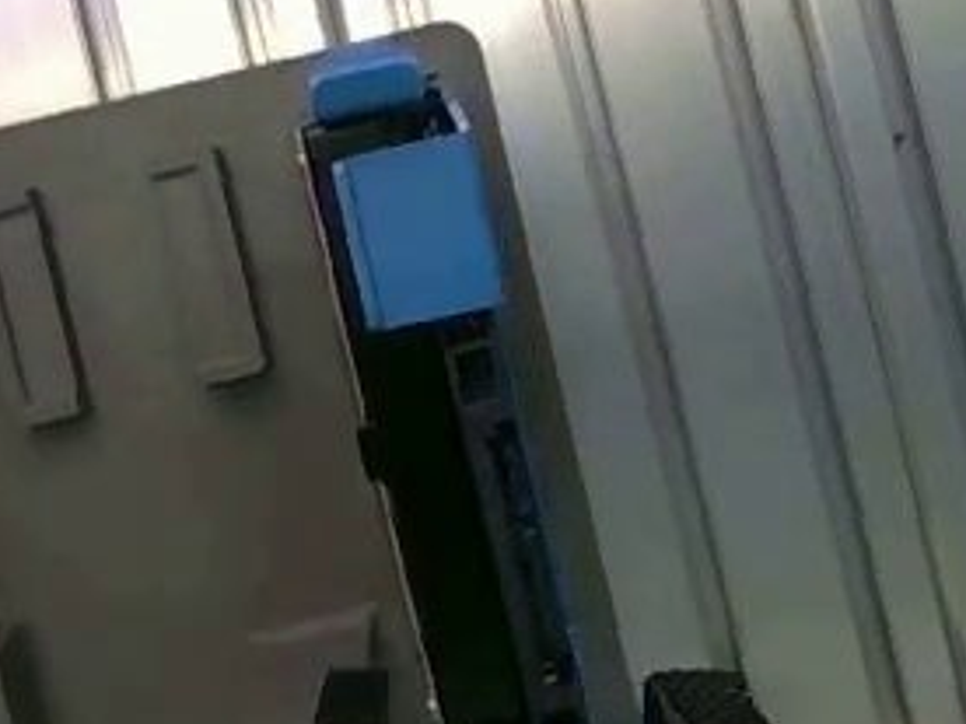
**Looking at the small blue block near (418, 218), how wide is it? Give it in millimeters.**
Approx. 21 mm

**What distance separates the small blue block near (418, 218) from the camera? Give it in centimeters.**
Approx. 20.5 cm

